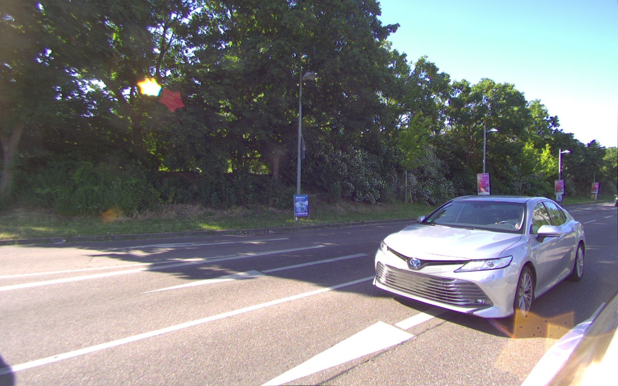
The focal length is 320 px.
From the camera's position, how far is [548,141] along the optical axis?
170 feet

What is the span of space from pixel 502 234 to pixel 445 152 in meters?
29.5

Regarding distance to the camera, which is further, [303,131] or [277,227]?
[303,131]

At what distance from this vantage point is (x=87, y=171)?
12.5 metres

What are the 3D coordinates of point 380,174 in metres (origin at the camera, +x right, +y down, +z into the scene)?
(5.44, -1.05, 22.95)

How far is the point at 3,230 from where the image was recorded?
9181 millimetres

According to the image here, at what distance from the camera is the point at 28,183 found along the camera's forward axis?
1186 cm

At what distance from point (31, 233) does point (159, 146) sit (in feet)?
34.3

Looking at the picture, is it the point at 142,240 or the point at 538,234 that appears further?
the point at 142,240

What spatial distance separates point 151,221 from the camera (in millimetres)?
11642

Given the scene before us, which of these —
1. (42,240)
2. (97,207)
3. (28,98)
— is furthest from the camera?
(97,207)

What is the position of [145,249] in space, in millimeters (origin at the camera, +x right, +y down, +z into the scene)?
(-3980, 1442, 8003)

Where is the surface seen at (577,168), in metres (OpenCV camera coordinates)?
(41.14, -3.00, 48.17)

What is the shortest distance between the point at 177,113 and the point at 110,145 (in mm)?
5799

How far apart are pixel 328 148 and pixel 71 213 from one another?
14.7m

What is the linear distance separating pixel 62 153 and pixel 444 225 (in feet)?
50.4

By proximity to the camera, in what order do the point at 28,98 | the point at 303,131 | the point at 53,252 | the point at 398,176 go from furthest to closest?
the point at 398,176 → the point at 303,131 → the point at 28,98 → the point at 53,252

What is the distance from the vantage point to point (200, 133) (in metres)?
12.2

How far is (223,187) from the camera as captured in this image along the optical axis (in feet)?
47.4

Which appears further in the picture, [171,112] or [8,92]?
[171,112]

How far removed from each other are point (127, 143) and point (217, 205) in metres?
5.34

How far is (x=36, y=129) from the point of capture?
13.2 m

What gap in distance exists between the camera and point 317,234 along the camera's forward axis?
11180 mm
